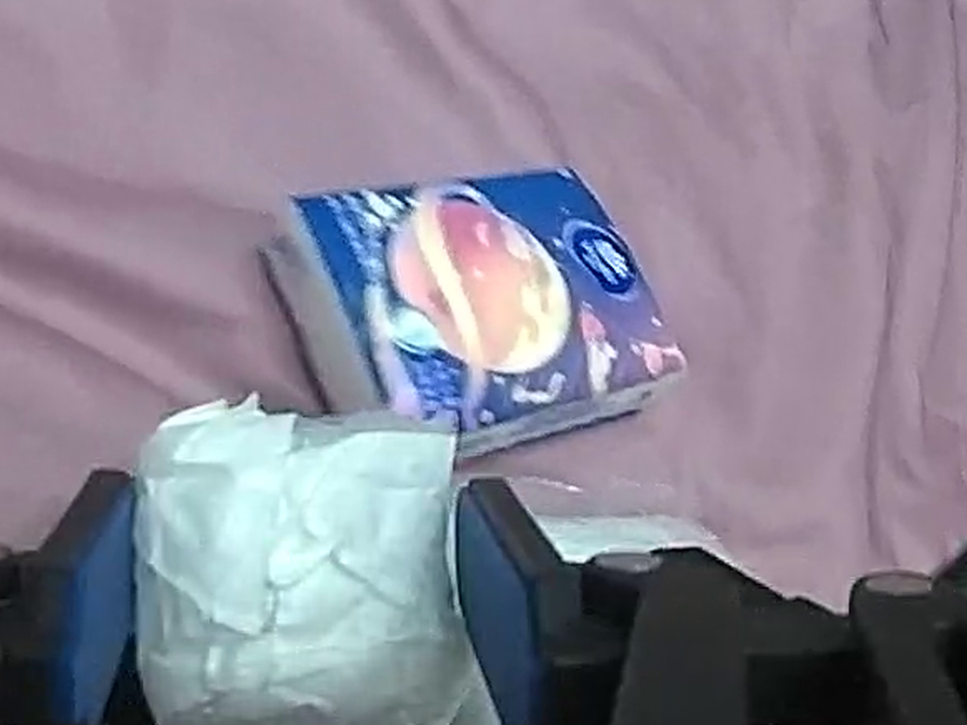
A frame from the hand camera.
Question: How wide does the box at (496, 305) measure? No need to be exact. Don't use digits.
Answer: Five centimetres.

